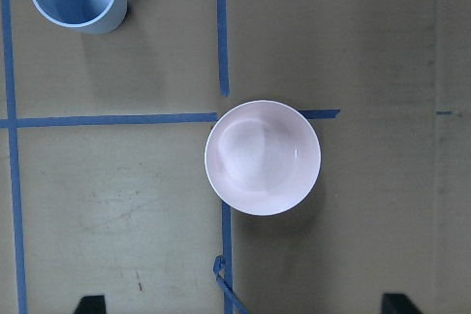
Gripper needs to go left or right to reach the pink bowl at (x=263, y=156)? Right
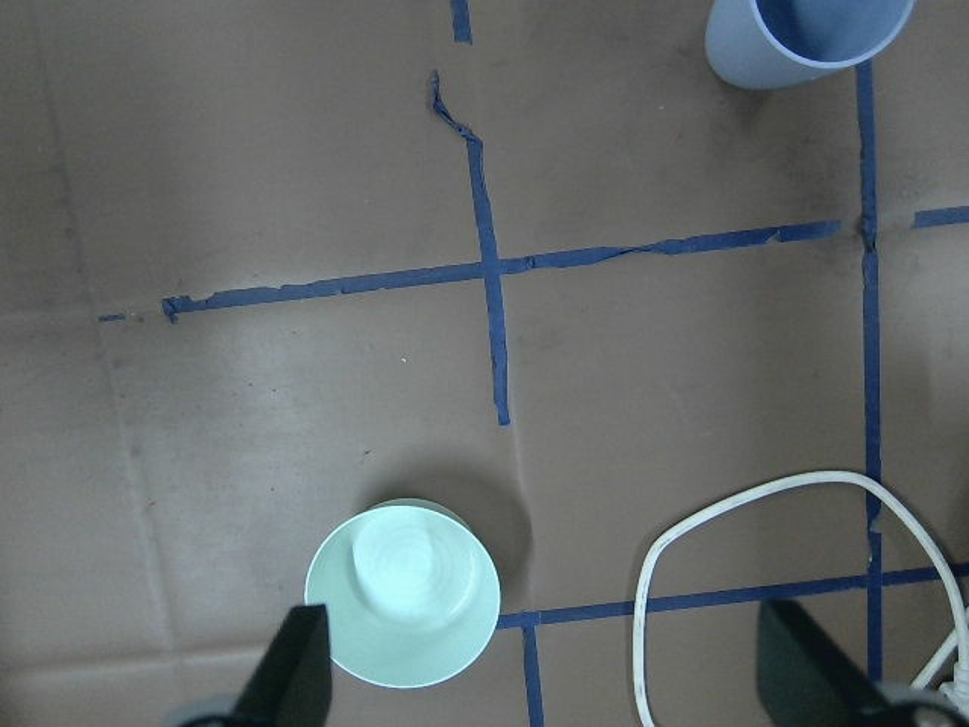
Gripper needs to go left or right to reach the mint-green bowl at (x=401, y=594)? Left
